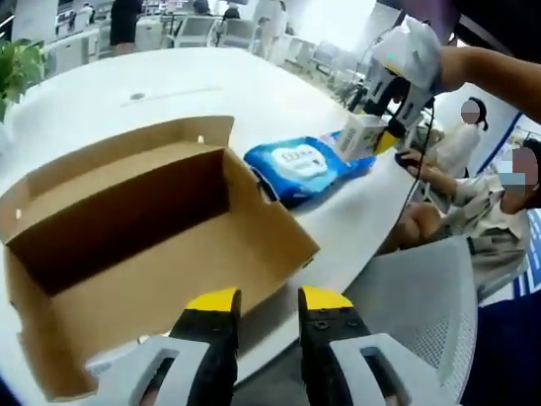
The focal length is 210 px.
Euclidean distance pixel (234, 88) to pixel (207, 328) (cm): 63.5
the brown shoe box at (144, 248) observed depth (cm): 21.2
dist the soft blue wipes pack at (300, 164) to the white printed carton at (361, 138) (cm): 11.8
depth gap the soft blue wipes pack at (300, 164) vs the white printed carton at (361, 138) (cm): 9.6
pixel (435, 266) distance from lens (cm): 19.5
